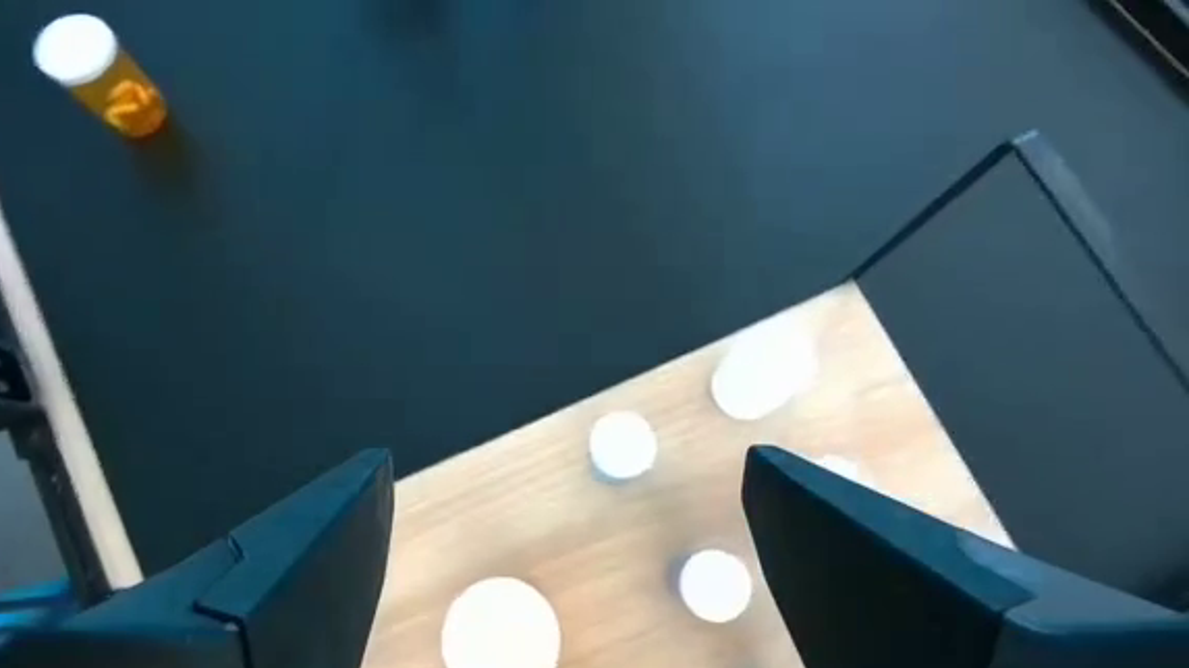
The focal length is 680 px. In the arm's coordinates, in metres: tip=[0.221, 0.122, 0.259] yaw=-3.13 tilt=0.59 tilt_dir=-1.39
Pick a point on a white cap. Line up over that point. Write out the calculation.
White cap: pixel (499, 625)
Spot straight below the gripper: (597, 511)
Offset right in the picture ≈ -0.038 m
Offset up in the picture ≈ -0.045 m
Picture right, in the arm's axes = (cos(yaw), sin(yaw)) = (cos(-3.13), sin(-3.13)) = (-1.000, -0.012)
Picture up, in the arm's axes = (-sin(yaw), cos(yaw)) = (0.012, -1.000)
Move = offset right * picture right + offset up * picture up = -0.038 * (-1.000, -0.012) + (-0.045) * (0.012, -1.000) = (0.037, 0.045) m
Goal = tip + move = (0.221, 0.122) + (0.037, 0.045) = (0.258, 0.167) m
Distance to move = sqrt(0.037^2 + 0.045^2) = 0.058 m
Already lined up (within 0.02 m)? 0.058 >= 0.02, so no
